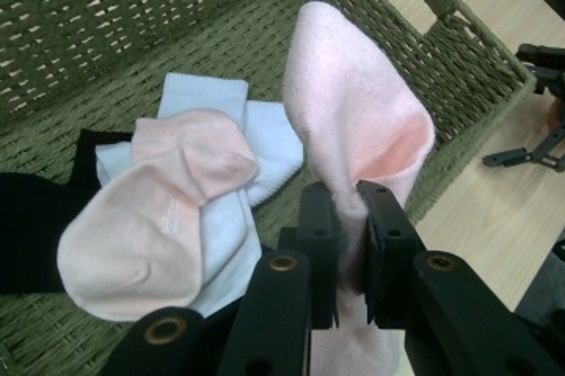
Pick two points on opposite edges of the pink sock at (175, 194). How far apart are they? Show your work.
Actual size ≈ 15.5 cm
Edge pixels: (96, 315), (227, 116)
Size in the image = √((227 − 96)² + (315 − 116)²) = 238 px
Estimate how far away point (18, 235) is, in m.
0.226
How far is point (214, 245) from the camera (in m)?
0.235
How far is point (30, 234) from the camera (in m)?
0.227
